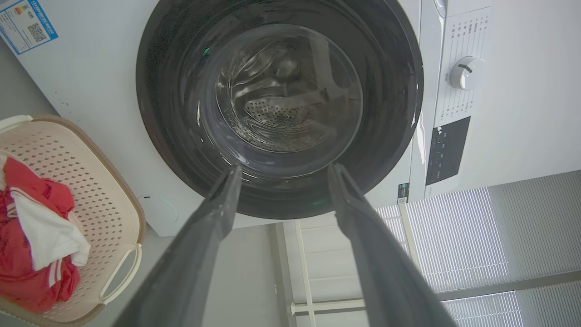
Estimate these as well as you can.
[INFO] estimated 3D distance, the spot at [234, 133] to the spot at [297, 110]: 6 inches
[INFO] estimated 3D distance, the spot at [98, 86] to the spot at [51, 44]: 4 inches
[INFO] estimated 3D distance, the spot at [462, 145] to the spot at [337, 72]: 13 inches
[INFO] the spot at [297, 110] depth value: 19 inches
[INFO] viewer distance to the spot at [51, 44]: 14 inches
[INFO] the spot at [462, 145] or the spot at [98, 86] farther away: the spot at [462, 145]
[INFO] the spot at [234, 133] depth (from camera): 20 inches
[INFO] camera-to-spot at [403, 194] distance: 21 inches
